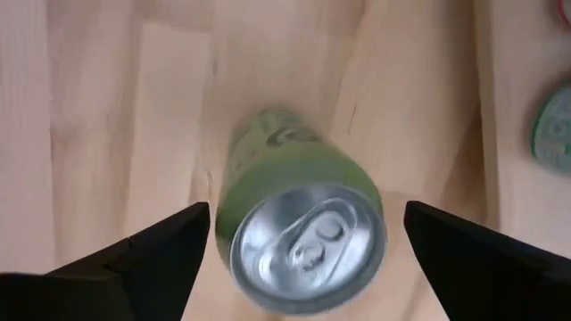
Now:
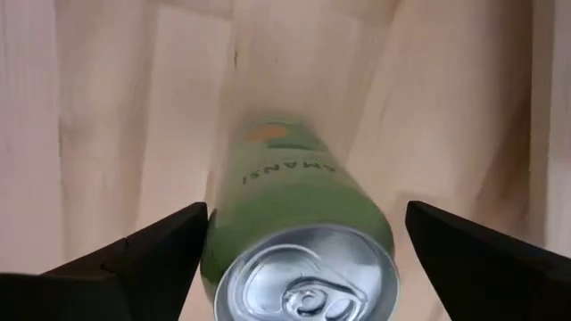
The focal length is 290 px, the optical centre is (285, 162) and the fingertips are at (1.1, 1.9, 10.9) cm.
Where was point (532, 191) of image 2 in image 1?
[488, 193]
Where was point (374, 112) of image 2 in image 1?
[346, 113]
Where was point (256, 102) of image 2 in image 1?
[238, 101]
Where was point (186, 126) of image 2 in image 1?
[172, 127]
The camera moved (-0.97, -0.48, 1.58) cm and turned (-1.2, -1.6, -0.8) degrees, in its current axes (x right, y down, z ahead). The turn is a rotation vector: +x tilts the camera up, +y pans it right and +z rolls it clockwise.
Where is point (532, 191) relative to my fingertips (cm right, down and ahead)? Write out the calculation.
Same point in image 1: (488, 193)
Lens distortion: small
Without the rotation = (488, 193) rotated by (1.2, 1.6, 0.8) degrees = (499, 190)
Parallax in x = 499 - 532 = -33 px
Pixels from centre = 499 - 285 = 214 px
Depth = (focal length * move right - pixels from centre * move ahead) / parallax = (290 * (-0.97) - 214 * 1.58) / (-33) = (-281.3 - 338.12) / (-33) = -619.42 / (-33) = 18.8 cm
Right of the camera ≈ 16.2 cm
Down from the camera ≈ 1.9 cm
From the fingertips = (right, down, depth) - fingertips = (16.2, 1.9, 18.8) - (1.1, 1.9, 10.9) = (15.1, 0.0, 7.9) cm
Between the fingers? no
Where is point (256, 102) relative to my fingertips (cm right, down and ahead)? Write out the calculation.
Same point in image 1: (238, 101)
Lens distortion: small
Without the rotation = (238, 101) rotated by (1.2, 1.6, 0.8) degrees = (247, 94)
Parallax in x = 247 - 256 = -9 px, too small to triangulate
Depth ≈ 18.0 cm
Right of the camera = (x - centre x) * depth / focal length = (256 - 285) * 18.0 / 290 = -1.8 cm
Down from the camera = (y - centre y) * depth / focal length = (102 - 162) * 18.0 / 290 = -3.7 cm
From the fingertips = (right, down, depth) - fingertips = (-1.8, -3.7, 18.0) - (1.1, 1.9, 10.9) = (-2.9, -5.6, 7.1) cm
Between the fingers? no
